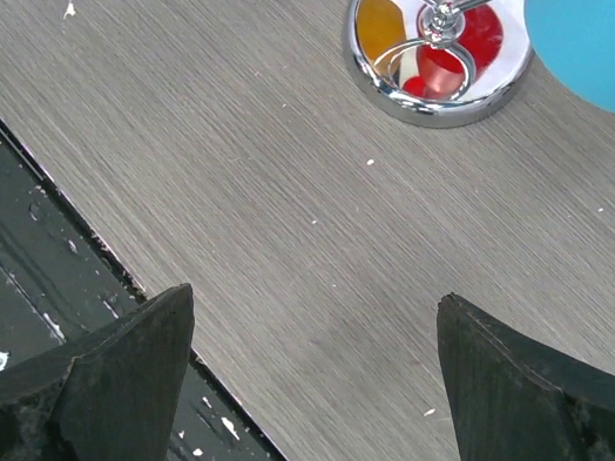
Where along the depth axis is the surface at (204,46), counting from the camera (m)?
0.411m
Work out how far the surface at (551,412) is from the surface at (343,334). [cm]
29.3cm
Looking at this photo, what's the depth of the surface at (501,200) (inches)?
14.7in
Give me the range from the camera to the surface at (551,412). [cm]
7.5cm
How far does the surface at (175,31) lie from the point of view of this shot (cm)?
41.6cm
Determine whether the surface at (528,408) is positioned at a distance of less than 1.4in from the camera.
no
